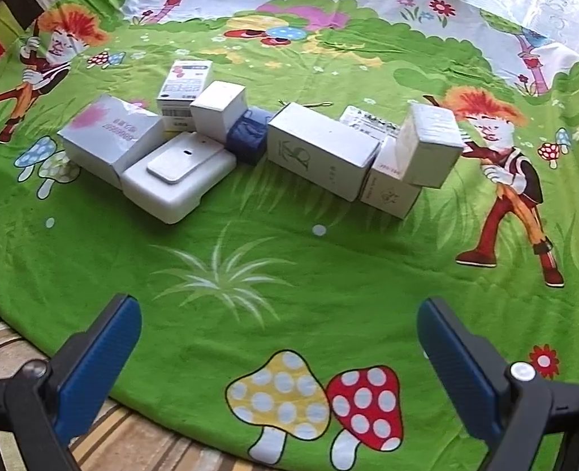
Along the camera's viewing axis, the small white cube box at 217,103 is 26.3 centimeters out.
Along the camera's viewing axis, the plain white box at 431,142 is 20.0 centimeters out.
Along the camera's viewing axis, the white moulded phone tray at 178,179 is 24.9 centimeters out.
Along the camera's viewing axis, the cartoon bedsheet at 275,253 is 25.1 centimeters out.
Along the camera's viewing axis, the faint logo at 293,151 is 26.8 centimeters out.
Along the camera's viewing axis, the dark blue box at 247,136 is 27.7 centimeters out.
